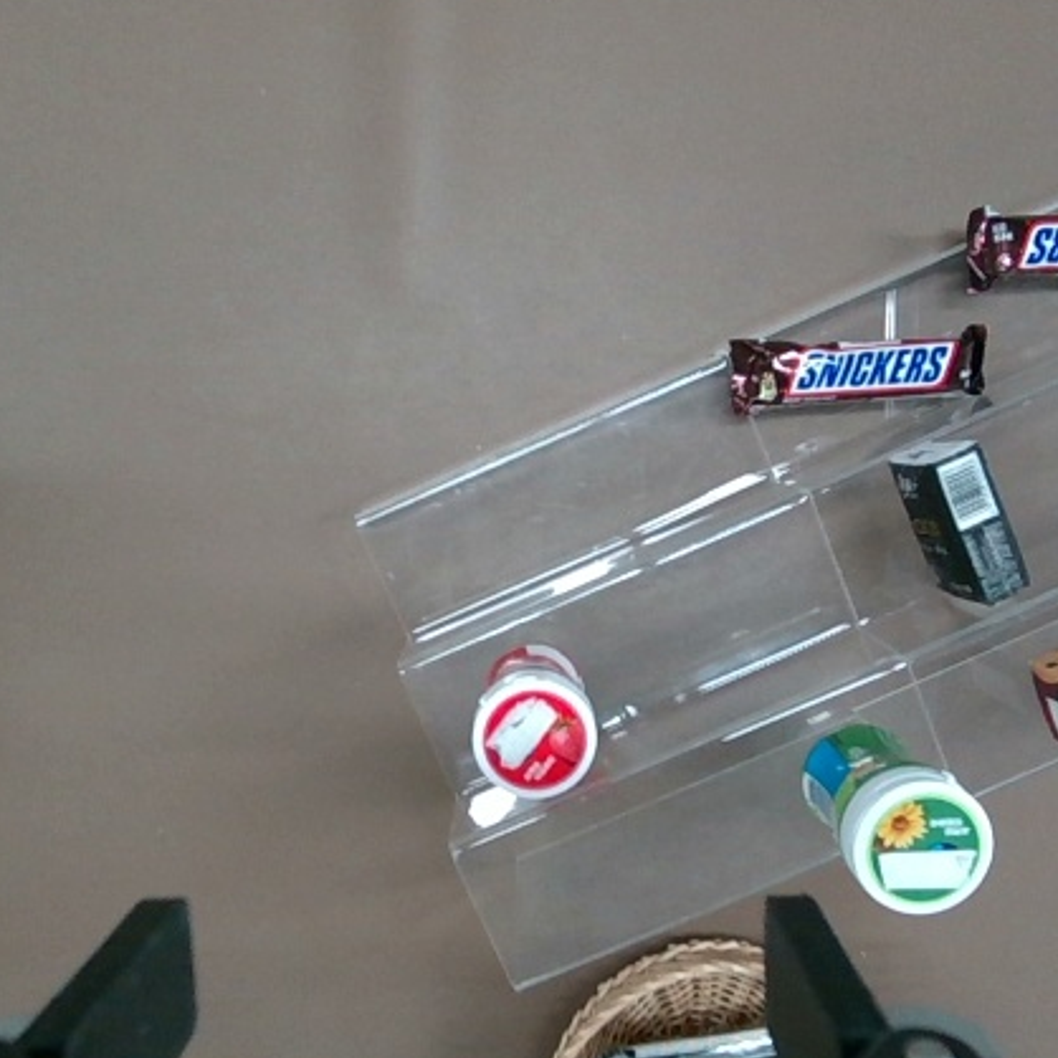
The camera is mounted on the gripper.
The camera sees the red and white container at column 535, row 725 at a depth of 15.6 inches.
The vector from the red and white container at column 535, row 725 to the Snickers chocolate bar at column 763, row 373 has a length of 9.7 inches.
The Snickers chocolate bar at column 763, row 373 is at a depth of 21.1 inches.
